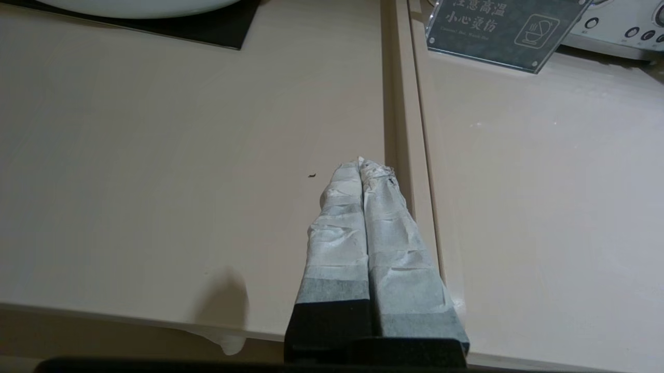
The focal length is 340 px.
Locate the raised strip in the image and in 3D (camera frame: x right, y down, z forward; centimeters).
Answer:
(407, 129), at (6.4, -5.0, 28.3)

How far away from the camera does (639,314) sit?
0.249 metres

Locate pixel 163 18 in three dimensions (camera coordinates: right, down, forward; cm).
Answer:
(-18.2, -18.5, 35.6)

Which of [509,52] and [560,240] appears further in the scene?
[509,52]

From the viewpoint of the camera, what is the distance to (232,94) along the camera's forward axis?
1.035 ft

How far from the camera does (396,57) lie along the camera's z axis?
35.7cm

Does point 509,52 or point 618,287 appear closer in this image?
point 618,287

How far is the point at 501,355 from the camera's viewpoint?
0.216 metres

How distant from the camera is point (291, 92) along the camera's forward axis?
329 millimetres

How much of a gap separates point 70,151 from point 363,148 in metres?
0.235

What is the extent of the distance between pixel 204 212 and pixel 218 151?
5.8cm

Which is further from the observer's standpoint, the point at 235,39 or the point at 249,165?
the point at 235,39

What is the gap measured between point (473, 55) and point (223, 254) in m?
0.359

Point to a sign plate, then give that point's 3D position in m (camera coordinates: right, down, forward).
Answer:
(506, 31), at (0.194, -0.176, 0.368)

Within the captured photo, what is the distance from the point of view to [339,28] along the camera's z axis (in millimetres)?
403

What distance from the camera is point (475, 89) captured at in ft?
1.218

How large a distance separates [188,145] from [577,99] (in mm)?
429

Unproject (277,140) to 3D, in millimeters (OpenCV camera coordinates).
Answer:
(-49, -42, 293)

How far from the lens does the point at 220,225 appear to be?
0.791 feet
